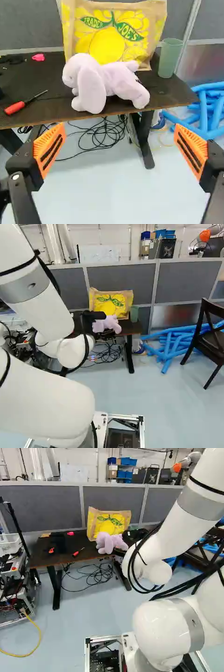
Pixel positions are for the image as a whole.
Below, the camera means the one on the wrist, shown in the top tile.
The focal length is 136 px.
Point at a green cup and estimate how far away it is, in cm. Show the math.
Location: (170, 57)
Edges: (167, 77), (173, 38)
Span in pixels = √((173 − 167)² + (77 − 38)²) = 39 px
Actual span ≈ 18.0 cm
Distance = focal length × actual span / span in pixels = 136 × 18.0 / 39 = 62.8 cm
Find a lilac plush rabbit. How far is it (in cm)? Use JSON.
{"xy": [103, 85], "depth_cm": 43.4}
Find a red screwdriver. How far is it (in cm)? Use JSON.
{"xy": [18, 106], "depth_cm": 49.6}
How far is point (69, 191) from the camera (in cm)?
85.0
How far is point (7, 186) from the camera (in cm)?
10.2
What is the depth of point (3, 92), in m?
0.574
